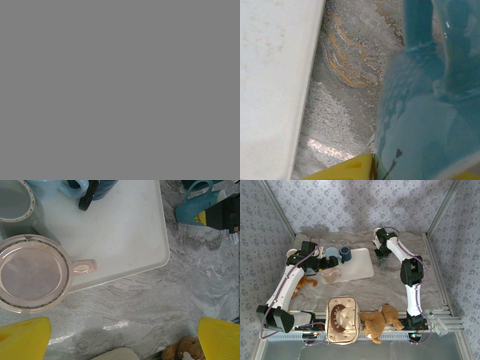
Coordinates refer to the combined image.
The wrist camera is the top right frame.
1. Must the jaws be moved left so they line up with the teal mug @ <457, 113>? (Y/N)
N
